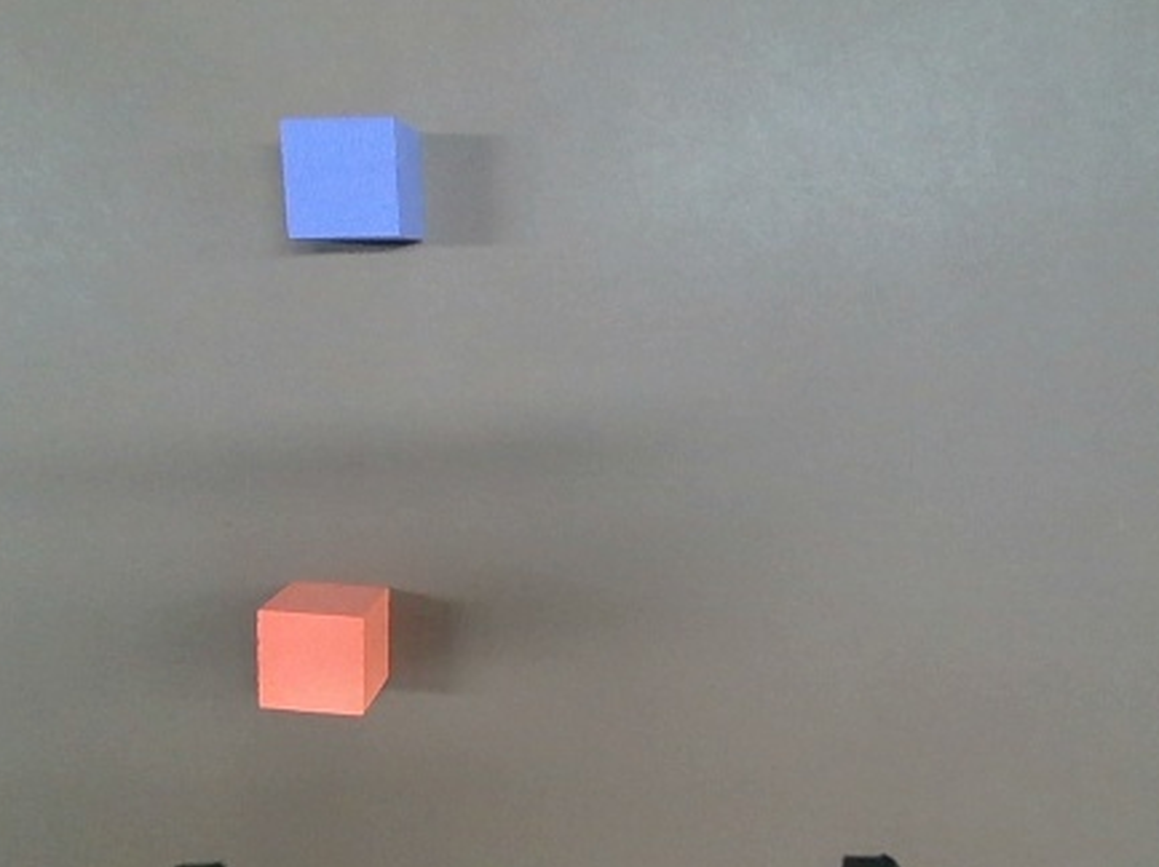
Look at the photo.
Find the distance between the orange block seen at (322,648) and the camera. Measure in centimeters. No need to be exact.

Around 60 cm.

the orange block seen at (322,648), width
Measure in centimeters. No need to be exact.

Around 7 cm.

